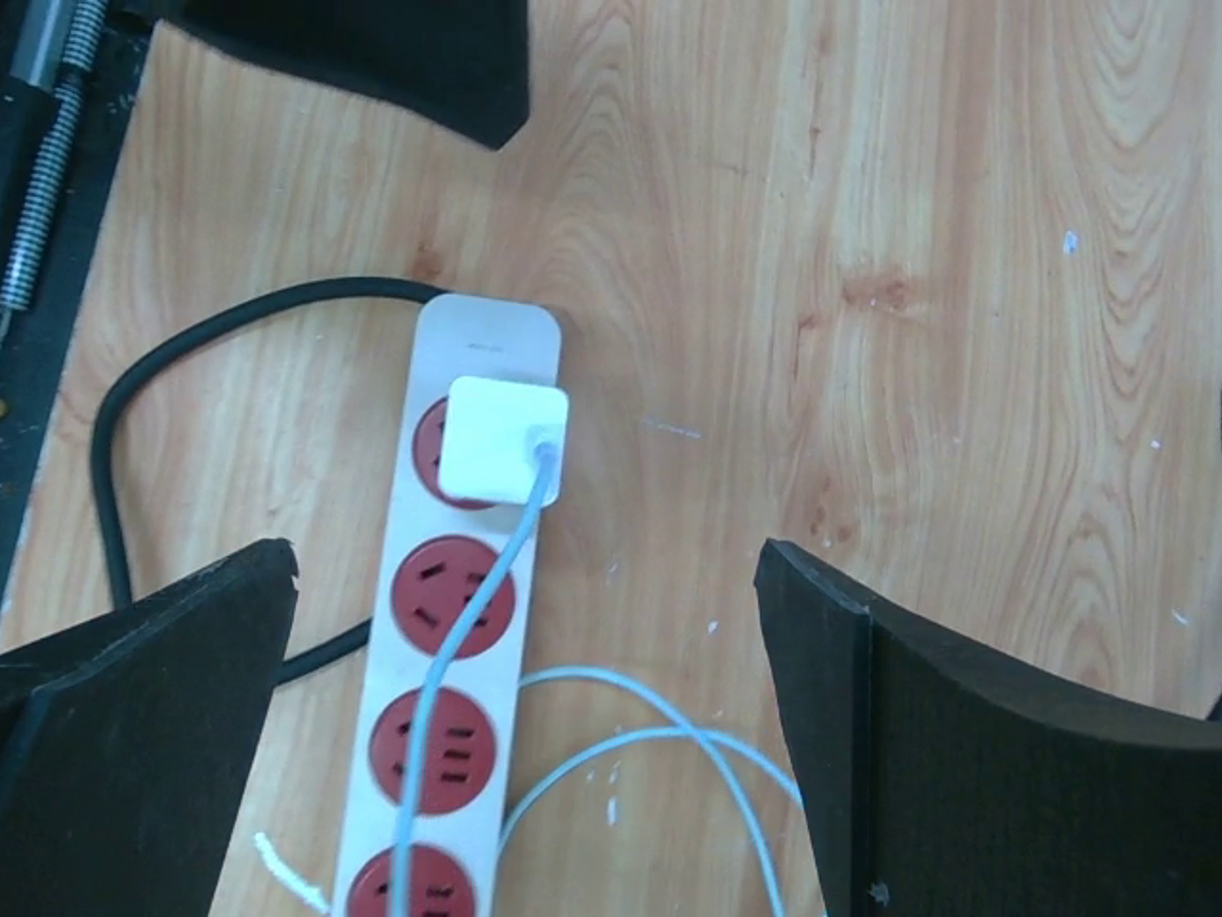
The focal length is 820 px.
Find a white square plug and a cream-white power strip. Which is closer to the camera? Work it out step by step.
White square plug: at (506, 440), depth ≈ 22.0 cm
Cream-white power strip: at (489, 335), depth ≈ 25.8 cm
Compare the depths: 22.0 < 25.8
Answer: white square plug
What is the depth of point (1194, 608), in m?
0.299
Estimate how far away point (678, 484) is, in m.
0.292
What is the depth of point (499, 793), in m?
0.241
